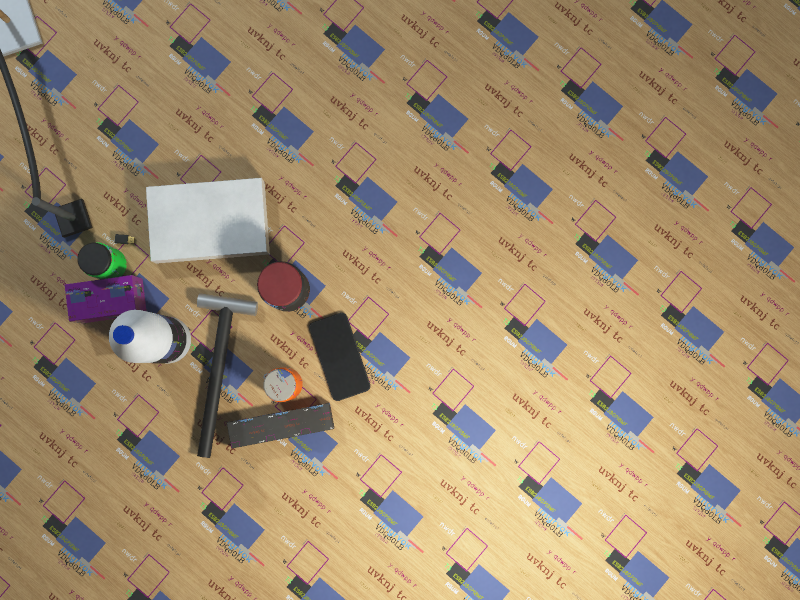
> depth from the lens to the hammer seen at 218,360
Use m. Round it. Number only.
1.9
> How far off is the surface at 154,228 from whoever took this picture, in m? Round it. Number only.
1.9
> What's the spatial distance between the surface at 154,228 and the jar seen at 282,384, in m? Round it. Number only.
0.4
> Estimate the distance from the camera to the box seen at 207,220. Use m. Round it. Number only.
1.9
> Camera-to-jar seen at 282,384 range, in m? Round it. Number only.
1.8
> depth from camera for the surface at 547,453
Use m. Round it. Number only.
1.9
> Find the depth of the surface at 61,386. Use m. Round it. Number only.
1.9
